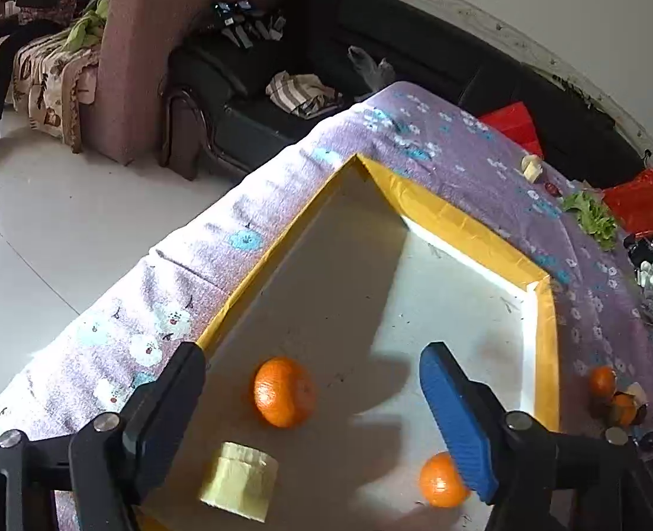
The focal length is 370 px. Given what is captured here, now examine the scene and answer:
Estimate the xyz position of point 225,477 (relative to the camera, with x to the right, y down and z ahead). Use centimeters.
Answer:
(-4.2, 9.0, 13.1)

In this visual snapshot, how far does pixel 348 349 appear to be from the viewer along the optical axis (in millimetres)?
235

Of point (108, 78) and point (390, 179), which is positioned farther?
point (108, 78)

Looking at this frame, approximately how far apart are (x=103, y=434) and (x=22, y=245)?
1290 millimetres

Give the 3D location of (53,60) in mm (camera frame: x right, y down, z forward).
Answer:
(-1105, -824, 989)

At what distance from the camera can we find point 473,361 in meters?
0.264

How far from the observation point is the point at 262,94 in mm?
1115

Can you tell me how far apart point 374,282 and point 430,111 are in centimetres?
43.4

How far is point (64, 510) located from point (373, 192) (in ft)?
1.082

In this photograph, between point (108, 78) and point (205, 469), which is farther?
point (108, 78)

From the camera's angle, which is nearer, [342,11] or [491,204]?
[491,204]

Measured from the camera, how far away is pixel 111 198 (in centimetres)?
114.9

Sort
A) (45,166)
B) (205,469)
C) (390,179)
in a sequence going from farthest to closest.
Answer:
1. (45,166)
2. (390,179)
3. (205,469)

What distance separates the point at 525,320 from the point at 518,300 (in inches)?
0.98

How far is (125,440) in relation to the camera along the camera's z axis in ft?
0.219

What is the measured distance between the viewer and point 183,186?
1.304 metres

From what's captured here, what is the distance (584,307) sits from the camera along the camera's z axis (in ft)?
1.225

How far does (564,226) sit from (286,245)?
19.25 inches

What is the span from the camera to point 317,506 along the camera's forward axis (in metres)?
0.164

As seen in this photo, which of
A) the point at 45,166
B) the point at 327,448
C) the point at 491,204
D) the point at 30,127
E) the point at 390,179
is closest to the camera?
the point at 327,448

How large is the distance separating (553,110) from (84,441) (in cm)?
166.7

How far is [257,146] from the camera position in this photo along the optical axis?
1.099 m

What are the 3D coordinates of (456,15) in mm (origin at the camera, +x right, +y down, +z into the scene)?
(602, -1114, 1284)
